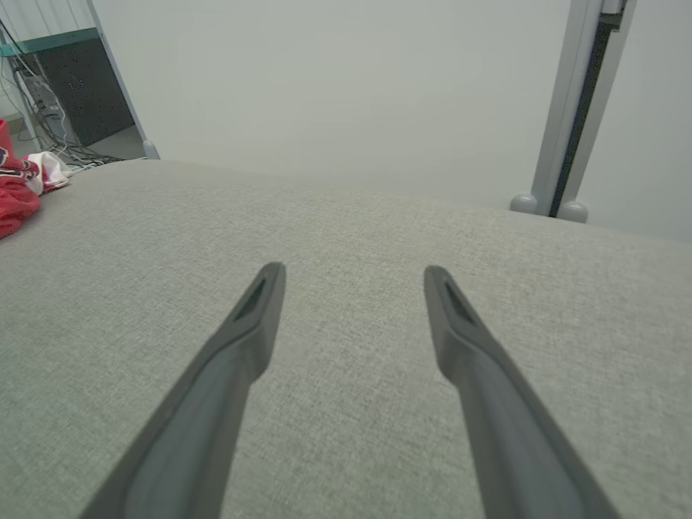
The depth of pixel (384, 218) is 29.2cm.
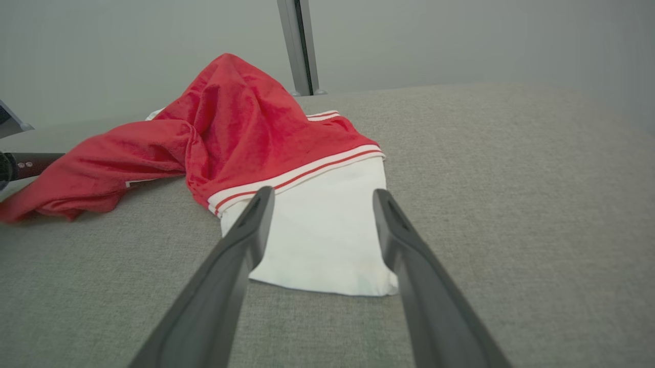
The depth of pixel (450, 99) is 31.0cm.
